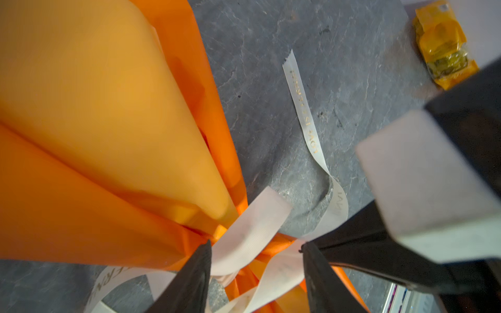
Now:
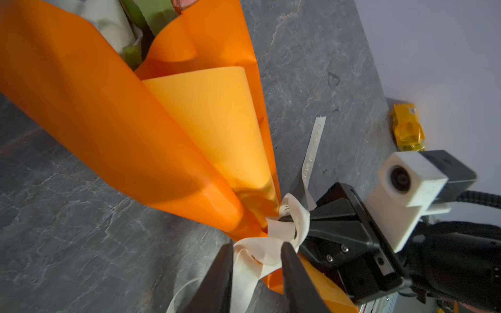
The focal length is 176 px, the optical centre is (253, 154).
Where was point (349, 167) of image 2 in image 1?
[356, 103]
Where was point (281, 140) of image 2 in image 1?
[245, 86]
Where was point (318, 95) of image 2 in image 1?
[294, 14]
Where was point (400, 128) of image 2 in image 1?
[427, 37]
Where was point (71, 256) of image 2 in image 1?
out of view
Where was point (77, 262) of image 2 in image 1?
out of view
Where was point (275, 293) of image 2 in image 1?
hidden
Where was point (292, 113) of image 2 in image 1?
[257, 45]
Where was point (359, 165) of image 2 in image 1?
[371, 99]
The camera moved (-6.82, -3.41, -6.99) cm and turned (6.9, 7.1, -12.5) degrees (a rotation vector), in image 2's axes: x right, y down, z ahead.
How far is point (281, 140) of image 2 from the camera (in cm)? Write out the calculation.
In image 1: (245, 86)
Lens distortion: small
Without the rotation = (245, 86) rotated by (-6.9, -7.1, 12.5) degrees = (236, 106)
Parallax in x = 236 - 281 = -45 px
Pixels from centre = 236 - 253 = -17 px
Depth = (focal length * move right - pixels from centre * move ahead) / parallax = (176 * (-6.82) - (-17) * (-6.99)) / (-45) = (-1200.32 - 118.83) / (-45) = -1319.15 / (-45) = 29.3 cm
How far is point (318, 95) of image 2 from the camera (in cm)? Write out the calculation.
In image 1: (294, 14)
Lens distortion: small, but non-square pixels can throw off triangulation
Estimated depth ~ 35.3 cm
